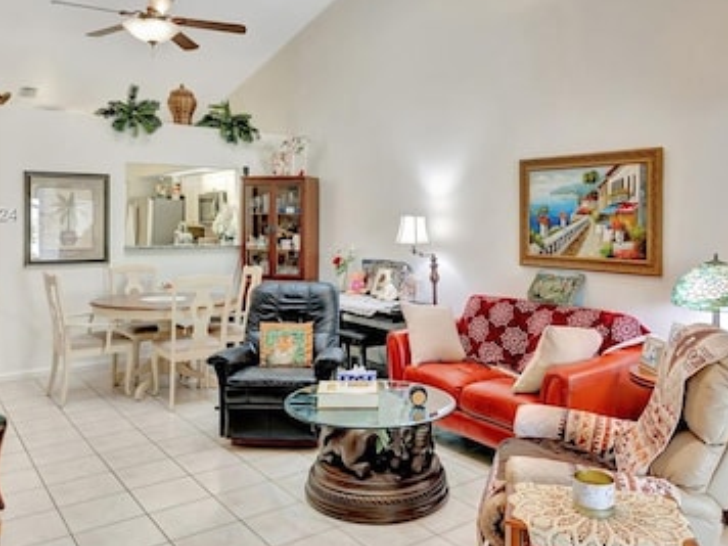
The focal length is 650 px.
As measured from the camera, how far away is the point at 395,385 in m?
3.78

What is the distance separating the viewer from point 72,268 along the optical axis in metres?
6.15

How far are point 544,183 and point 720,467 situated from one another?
2539 millimetres

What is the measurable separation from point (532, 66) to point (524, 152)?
2.02 feet

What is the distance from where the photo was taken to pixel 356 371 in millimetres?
3710

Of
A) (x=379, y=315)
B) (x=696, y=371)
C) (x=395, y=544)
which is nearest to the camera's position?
(x=696, y=371)

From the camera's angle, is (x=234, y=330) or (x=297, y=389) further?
(x=234, y=330)

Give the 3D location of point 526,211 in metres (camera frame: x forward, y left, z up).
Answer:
(4.54, -1.17, 0.44)

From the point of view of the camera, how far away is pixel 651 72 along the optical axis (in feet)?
12.3

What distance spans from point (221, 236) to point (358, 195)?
1.81 m

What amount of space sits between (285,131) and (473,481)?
4.74 meters

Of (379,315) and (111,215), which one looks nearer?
(379,315)

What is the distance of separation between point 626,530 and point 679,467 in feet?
1.91

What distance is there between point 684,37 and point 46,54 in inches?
216

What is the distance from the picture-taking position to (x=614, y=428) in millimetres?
2794

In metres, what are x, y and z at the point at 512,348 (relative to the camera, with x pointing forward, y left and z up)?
(4.30, -0.99, -0.50)

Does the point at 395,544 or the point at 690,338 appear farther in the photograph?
the point at 395,544

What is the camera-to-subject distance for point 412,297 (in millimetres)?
5466

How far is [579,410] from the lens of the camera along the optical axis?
322 centimetres

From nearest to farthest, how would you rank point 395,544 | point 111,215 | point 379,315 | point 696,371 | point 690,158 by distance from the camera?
point 696,371 < point 395,544 < point 690,158 < point 379,315 < point 111,215

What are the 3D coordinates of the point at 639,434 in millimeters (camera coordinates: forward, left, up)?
(2502, -1071, -622)

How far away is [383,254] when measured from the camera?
5951 mm

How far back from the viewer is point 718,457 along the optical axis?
220cm
